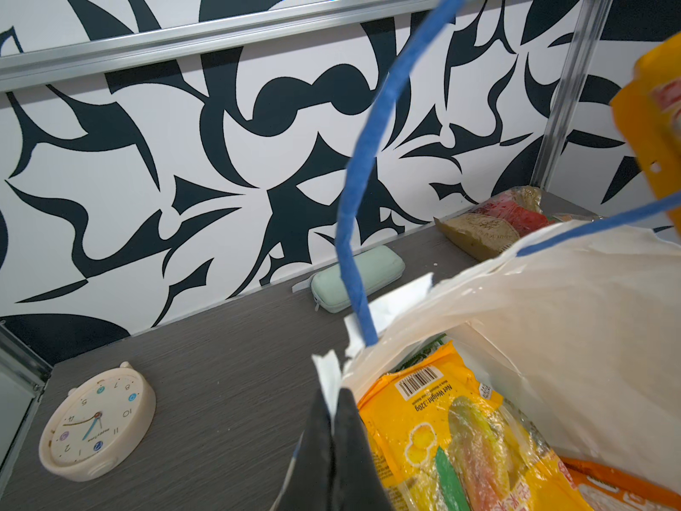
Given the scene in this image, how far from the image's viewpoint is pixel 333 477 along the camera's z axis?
6.7cm

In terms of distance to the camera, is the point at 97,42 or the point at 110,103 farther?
the point at 110,103

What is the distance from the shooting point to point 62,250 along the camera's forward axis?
43.6cm

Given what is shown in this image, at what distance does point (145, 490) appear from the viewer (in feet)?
1.138

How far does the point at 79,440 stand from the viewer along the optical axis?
36.6 centimetres

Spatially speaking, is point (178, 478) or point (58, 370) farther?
point (58, 370)

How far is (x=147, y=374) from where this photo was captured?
0.461m

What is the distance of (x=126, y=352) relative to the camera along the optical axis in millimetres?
497

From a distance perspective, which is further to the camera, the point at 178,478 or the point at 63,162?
the point at 63,162

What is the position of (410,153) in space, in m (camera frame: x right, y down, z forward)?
(0.148, -0.204, 0.608)

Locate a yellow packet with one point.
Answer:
(442, 442)

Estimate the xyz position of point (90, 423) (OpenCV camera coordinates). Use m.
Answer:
(-0.339, 0.211, 0.382)

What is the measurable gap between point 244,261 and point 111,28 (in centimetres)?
37.6

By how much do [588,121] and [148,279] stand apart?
3.243 ft

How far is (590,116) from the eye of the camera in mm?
655

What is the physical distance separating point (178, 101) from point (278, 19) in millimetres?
179

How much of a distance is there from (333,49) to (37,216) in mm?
504

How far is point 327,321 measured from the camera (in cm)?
50.5
